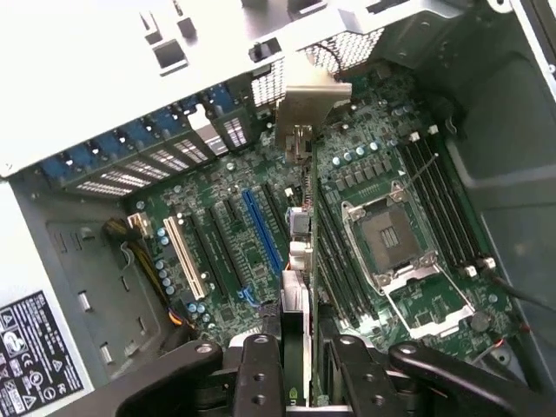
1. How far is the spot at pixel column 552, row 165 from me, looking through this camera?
23.4 centimetres
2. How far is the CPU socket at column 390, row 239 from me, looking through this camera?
34.7 centimetres
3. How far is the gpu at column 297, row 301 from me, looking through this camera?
14.3 centimetres
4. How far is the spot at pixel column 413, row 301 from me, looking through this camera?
34.5 centimetres
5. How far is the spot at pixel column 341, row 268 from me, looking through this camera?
34.3 centimetres
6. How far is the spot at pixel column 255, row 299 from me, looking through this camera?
34.5 centimetres
